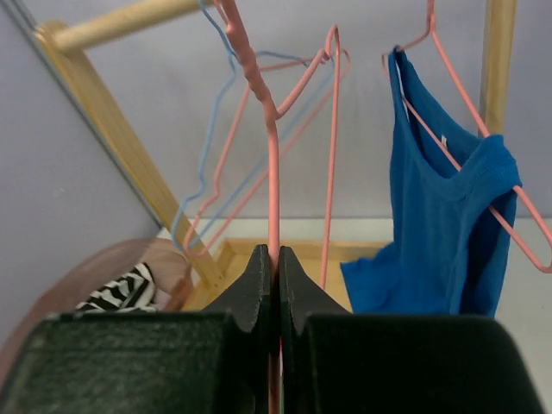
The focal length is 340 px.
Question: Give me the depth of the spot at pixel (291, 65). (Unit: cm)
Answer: About 62.5 cm

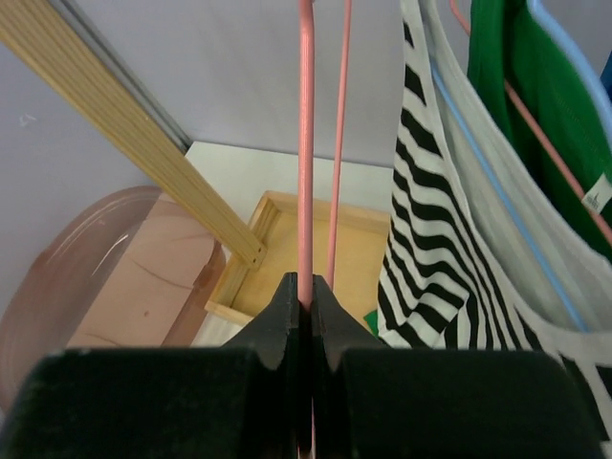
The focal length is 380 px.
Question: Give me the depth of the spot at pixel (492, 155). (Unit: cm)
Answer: About 22.0 cm

